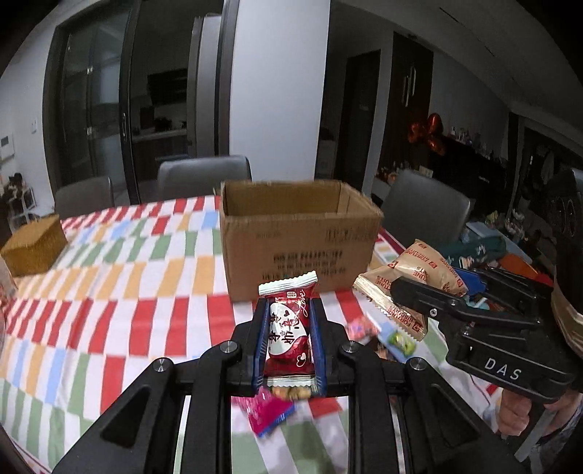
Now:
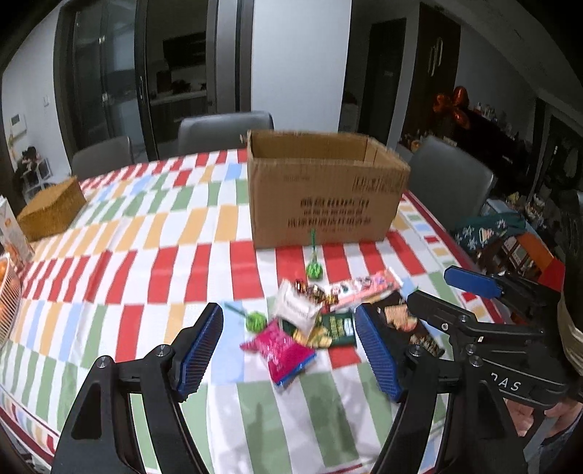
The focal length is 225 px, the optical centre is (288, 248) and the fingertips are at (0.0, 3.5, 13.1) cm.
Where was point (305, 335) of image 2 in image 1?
[284, 389]
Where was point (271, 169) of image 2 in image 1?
[243, 227]
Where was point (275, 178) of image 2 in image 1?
[247, 236]
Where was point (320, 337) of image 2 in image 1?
[299, 390]
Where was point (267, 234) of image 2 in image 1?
[242, 289]
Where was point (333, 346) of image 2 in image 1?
[313, 397]
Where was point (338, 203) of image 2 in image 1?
[312, 256]
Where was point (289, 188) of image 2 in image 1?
[261, 245]
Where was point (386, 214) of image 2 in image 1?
[360, 261]
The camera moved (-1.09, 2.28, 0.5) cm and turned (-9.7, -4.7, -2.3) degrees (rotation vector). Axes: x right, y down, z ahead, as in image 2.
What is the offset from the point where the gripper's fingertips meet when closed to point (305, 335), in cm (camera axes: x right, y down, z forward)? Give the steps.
Same point in image 1: (284, 389)
Lens distortion: too large to triangulate
Estimated depth: about 23.3 cm
Right of the camera: about 1.9 cm
Down from the camera: about 9.5 cm
Offset = (right, down, depth) - fingertips = (1.9, 9.5, 23.3) - (0.0, 3.5, 13.1) = (1.9, 6.0, 10.2) cm
Between the fingers? no
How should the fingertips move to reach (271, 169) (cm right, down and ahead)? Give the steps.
Same point in image 1: (243, 227)
Lens distortion: too large to triangulate
Estimated depth: about 25.4 cm
Right of the camera: about -2.0 cm
Down from the camera: about -9.3 cm
Offset = (right, down, depth) - fingertips = (-2.0, -9.3, 25.4) - (0.0, 3.5, 13.1) = (-2.0, -12.8, 12.3) cm
Between the fingers? no
